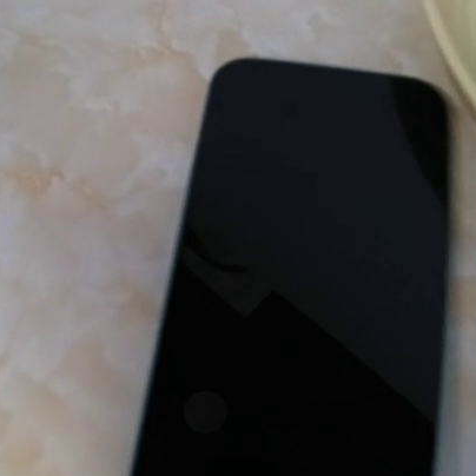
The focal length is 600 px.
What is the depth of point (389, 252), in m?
0.149
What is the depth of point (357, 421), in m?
0.136
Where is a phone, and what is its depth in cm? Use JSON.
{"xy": [286, 447], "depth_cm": 13.6}
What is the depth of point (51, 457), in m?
0.150
